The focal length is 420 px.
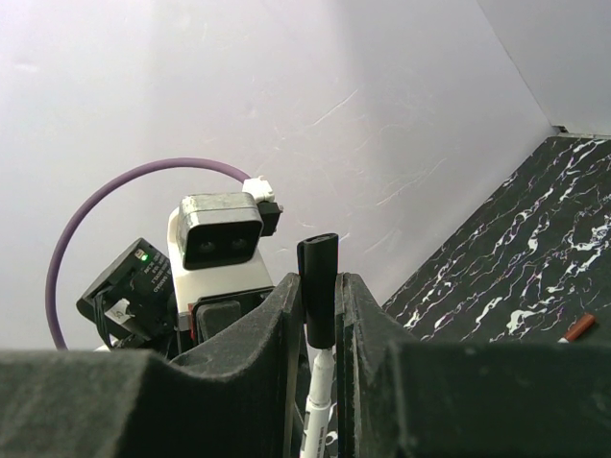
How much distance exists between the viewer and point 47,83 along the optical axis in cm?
62.9

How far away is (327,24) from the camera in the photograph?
67.7 centimetres

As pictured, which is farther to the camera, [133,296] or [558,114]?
[558,114]

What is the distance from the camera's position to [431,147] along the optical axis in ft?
2.510

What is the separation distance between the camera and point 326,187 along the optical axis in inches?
29.34

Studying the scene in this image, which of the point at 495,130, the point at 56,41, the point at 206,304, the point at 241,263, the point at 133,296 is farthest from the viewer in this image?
the point at 495,130

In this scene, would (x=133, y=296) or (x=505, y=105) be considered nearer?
(x=133, y=296)

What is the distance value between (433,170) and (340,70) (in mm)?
254

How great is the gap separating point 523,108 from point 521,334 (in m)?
0.482

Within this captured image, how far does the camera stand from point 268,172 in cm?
71.9

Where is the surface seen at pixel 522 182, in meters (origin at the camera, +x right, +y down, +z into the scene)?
(0.403, -0.086, 0.739)

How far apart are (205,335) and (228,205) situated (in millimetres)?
71

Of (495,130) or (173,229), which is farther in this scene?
(495,130)

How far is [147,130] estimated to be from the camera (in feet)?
2.191

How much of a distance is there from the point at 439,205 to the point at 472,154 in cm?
11.9

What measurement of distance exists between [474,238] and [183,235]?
2.033 ft

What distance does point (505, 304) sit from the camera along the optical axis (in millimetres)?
570

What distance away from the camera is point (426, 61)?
72.3 centimetres

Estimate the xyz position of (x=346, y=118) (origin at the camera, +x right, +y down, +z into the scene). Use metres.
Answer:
(0.072, -0.192, 0.721)

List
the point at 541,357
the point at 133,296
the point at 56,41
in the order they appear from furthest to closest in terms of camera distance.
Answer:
the point at 56,41, the point at 133,296, the point at 541,357

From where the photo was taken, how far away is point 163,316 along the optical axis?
29.2cm

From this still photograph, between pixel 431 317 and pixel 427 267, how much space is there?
0.425ft

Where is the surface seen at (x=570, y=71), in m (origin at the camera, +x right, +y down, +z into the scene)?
(0.444, -0.265, 0.659)
